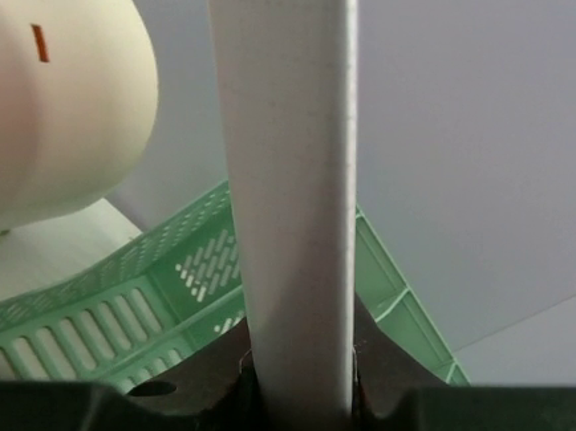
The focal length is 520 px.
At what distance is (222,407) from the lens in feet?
0.20

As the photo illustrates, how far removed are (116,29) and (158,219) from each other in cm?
31.0

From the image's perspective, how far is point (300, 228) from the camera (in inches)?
2.50

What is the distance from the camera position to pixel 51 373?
1.548 feet

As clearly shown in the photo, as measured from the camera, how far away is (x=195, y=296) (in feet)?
1.91

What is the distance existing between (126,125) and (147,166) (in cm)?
22.6

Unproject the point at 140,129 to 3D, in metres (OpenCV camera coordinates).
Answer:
(-0.116, -0.068, 0.425)

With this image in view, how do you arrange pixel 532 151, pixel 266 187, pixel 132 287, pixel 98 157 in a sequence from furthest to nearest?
pixel 132 287 → pixel 532 151 → pixel 98 157 → pixel 266 187

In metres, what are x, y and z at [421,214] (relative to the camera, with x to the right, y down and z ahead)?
(0.156, -0.001, 0.598)

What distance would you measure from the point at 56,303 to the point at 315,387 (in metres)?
0.46

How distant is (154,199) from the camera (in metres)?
0.65

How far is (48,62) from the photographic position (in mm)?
331

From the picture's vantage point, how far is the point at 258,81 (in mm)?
57

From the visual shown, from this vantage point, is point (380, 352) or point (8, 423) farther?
point (380, 352)

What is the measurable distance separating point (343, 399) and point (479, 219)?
55.9 centimetres

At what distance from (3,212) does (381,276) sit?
0.31 metres

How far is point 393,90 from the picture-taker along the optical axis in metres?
0.54

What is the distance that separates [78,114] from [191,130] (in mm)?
240

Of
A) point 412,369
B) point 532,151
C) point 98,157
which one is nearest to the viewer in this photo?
point 412,369

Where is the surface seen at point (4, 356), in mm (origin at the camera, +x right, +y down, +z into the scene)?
(-238, 119, 454)

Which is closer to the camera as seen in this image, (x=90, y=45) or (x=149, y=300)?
(x=90, y=45)

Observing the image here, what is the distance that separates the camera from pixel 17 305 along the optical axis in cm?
41.8

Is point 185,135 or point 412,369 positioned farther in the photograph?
point 185,135
